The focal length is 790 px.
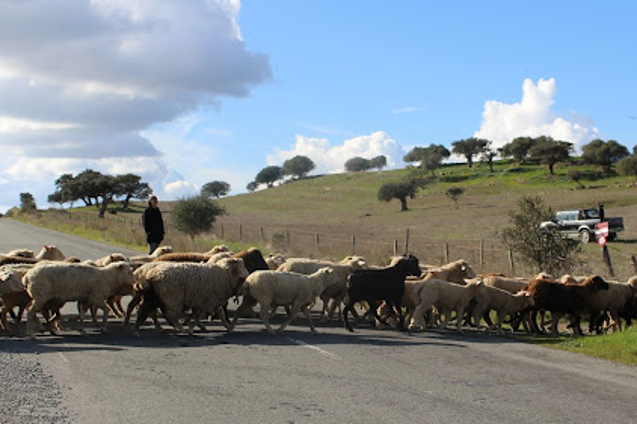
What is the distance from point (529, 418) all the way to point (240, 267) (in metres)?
8.58

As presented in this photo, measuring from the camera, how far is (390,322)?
17.8 metres

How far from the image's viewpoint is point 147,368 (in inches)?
439

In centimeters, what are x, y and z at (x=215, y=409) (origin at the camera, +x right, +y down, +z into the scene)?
(-113, 216, 864)

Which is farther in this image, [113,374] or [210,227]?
[210,227]

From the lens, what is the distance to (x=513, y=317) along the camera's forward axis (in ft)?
57.5

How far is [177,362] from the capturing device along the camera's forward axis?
11660 mm

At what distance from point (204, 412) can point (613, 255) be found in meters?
33.9

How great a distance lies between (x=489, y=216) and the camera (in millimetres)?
71923

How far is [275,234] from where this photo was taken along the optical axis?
45.3 m

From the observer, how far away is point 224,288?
1568cm

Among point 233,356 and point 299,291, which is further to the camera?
point 299,291

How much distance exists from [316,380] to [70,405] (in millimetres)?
3075

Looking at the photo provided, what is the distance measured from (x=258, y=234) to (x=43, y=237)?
15574 millimetres

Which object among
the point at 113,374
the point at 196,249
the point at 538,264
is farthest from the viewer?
the point at 196,249

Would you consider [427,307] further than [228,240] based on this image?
No

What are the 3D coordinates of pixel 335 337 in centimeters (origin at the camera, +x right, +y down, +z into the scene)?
(33, 237, 1488)

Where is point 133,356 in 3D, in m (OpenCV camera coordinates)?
(-2.84, 2.23, 12.23)

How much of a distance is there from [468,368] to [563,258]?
14.4 meters

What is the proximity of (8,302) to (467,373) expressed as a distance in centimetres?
888

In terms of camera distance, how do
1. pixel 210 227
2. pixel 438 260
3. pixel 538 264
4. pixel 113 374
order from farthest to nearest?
pixel 210 227
pixel 438 260
pixel 538 264
pixel 113 374

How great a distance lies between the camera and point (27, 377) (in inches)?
407

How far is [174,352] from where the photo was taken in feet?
41.7
